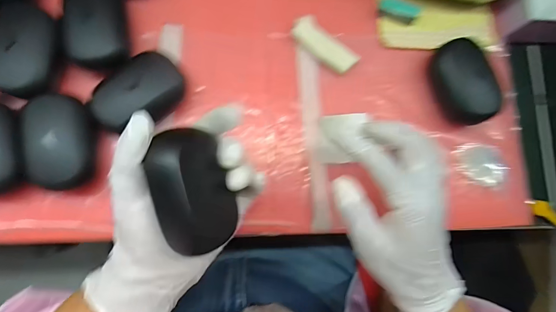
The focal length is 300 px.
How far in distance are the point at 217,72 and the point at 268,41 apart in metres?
0.062

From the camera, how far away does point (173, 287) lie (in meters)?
0.205

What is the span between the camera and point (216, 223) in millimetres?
205

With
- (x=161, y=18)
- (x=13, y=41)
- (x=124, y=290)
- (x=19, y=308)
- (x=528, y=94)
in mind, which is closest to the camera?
(x=124, y=290)

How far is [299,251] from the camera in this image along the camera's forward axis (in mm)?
428

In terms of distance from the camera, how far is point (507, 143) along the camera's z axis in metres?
0.328

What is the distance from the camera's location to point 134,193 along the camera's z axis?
0.183 meters

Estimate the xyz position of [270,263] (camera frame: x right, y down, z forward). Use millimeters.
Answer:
(-11, 149, 413)

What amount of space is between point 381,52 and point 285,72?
10.0 cm

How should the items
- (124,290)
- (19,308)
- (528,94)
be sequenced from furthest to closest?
(528,94) → (19,308) → (124,290)

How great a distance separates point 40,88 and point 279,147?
0.222 metres

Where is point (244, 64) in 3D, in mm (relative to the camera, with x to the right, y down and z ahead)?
(-35, -94, 311)

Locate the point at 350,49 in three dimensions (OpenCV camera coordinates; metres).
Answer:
(0.072, -0.108, 0.310)

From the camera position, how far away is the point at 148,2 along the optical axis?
0.980 ft

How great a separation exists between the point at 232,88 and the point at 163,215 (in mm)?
162

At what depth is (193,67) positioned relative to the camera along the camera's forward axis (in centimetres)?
30.0

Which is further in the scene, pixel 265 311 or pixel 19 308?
pixel 265 311

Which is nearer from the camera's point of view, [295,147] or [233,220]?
[233,220]

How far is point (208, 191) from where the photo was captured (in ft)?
0.670

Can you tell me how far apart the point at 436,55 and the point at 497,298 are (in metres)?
0.371

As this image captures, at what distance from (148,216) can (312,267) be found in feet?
0.951

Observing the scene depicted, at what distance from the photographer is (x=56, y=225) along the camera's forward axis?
0.271 m

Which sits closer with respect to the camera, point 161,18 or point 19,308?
point 19,308
